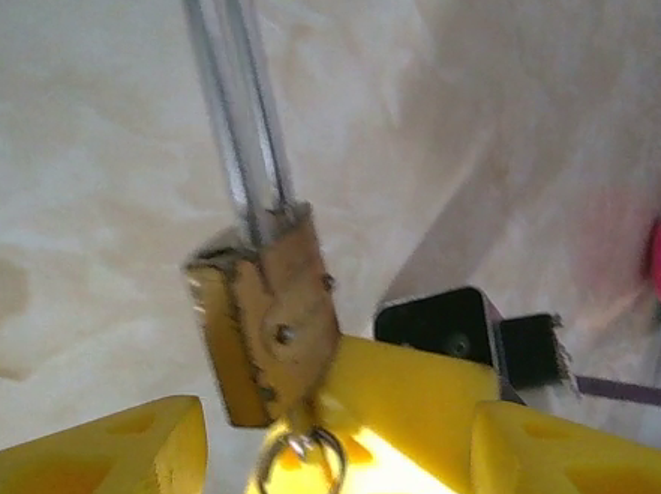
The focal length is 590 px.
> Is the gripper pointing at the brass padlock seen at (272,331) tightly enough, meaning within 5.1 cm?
yes
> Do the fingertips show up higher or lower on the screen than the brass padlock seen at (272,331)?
lower
